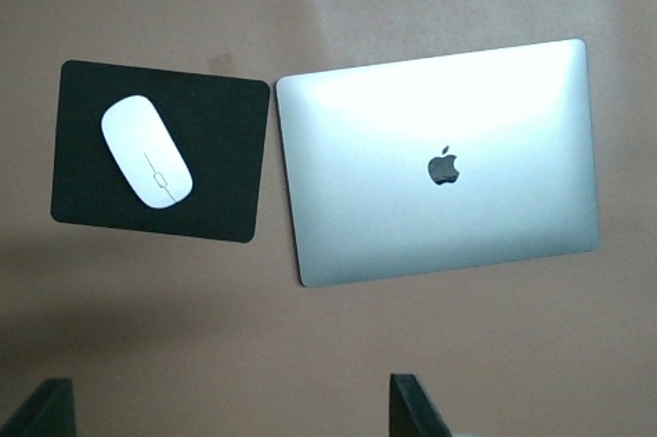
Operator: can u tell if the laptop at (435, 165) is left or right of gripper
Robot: right
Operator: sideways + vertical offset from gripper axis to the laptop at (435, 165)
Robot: 17.3 cm right; 5.0 cm up
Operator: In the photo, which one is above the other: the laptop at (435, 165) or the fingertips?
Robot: the laptop at (435, 165)
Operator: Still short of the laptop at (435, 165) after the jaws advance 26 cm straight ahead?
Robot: yes
